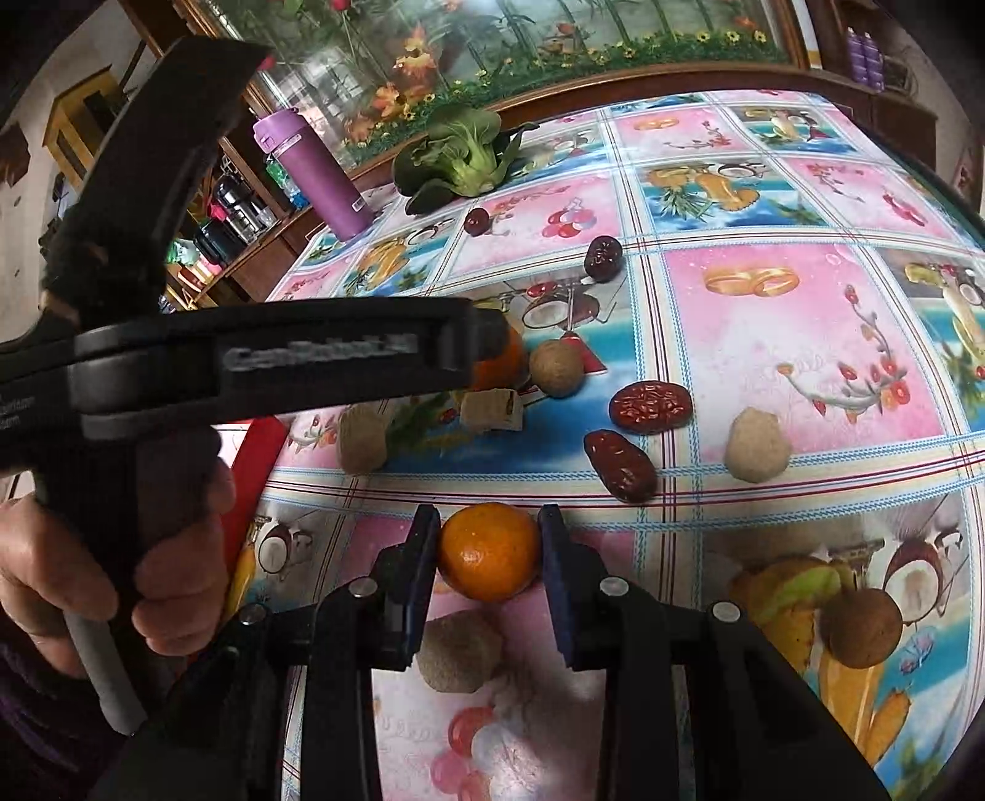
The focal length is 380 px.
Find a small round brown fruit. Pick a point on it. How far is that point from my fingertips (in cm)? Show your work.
Where the fingertips would meet: pixel (491, 521), depth ≈ 12.9 cm
Small round brown fruit: pixel (555, 360), depth ≈ 14.6 cm
Forward = object depth - fingertip depth = 14.6 - 12.9 = 1.7 cm
Right of the fingertips ≈ 2.5 cm
Down from the fingertips ≈ -5.9 cm
Distance = √(forward² + right² + down²) = √(1.7² + 2.5² + (-5.9)²) = 6.6 cm
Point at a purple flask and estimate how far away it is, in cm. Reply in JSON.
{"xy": [285, 134], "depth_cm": 32.0}
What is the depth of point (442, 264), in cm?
27.5
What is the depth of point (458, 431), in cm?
17.0
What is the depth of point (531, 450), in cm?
14.8
